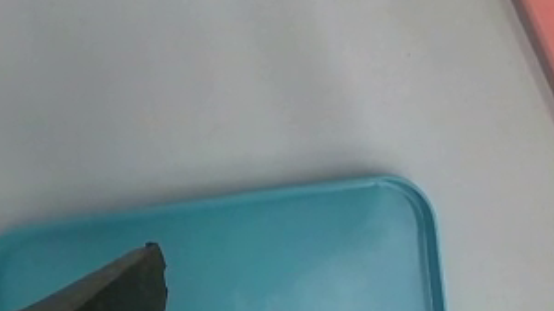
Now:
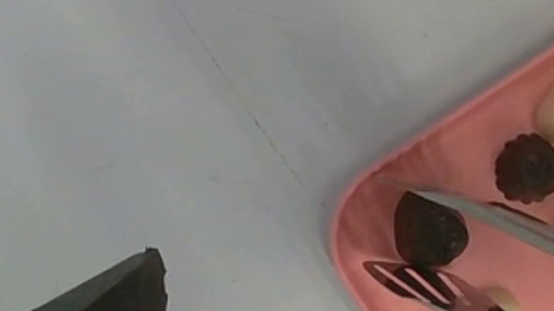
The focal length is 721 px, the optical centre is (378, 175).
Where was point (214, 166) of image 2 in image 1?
out of view
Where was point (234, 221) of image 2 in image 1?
out of view
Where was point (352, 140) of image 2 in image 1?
out of view
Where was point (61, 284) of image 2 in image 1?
out of view
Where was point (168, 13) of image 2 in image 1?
out of view
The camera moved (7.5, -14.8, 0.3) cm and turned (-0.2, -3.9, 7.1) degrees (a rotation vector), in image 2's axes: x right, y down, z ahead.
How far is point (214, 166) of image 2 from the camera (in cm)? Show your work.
In image 1: out of view, so can't triangulate
Depth by eye ≈ 30.2 cm
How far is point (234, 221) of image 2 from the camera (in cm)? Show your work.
In image 1: out of view, so can't triangulate
Depth by eye ≈ 30.4 cm
